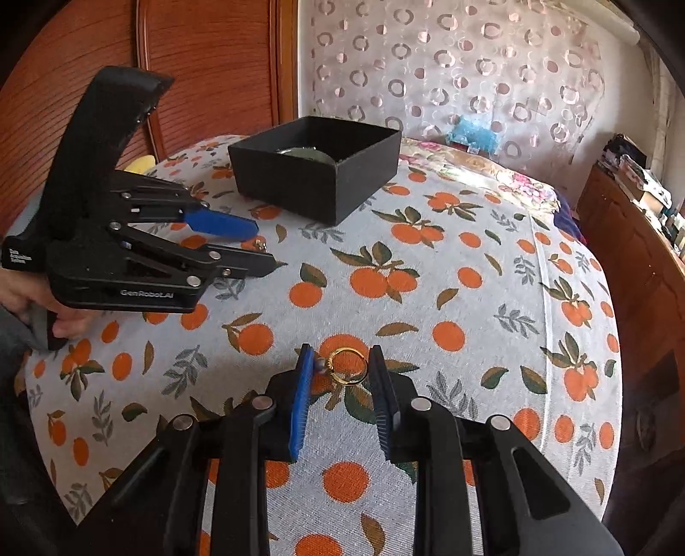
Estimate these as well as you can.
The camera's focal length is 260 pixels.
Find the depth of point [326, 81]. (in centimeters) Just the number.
168.7
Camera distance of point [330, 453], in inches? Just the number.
4.2
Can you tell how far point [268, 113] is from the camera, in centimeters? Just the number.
110.5
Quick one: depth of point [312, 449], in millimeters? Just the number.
107
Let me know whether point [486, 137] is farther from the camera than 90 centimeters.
Yep
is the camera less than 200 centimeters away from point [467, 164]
Yep
